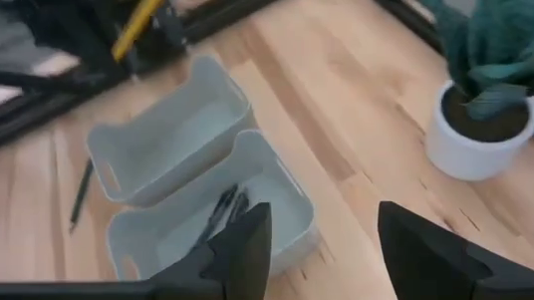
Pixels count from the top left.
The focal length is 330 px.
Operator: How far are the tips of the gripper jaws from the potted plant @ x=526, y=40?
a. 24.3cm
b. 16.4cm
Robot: a
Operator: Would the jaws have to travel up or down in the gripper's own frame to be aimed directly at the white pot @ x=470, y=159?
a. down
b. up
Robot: a
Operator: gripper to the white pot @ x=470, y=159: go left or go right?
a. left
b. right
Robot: b
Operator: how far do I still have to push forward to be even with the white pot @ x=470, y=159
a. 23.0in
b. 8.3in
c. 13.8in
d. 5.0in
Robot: b
